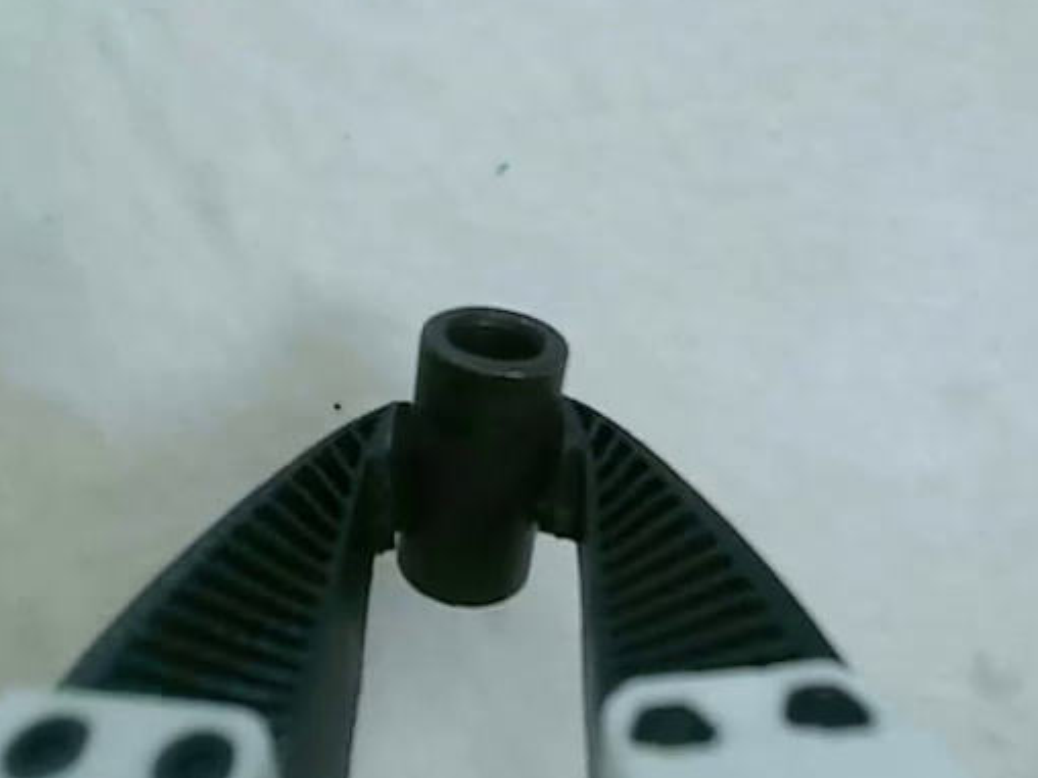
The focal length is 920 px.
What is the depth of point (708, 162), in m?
0.16
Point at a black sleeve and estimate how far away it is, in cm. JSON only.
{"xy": [483, 397], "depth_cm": 11.2}
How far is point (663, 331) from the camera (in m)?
0.16
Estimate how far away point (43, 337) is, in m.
0.16
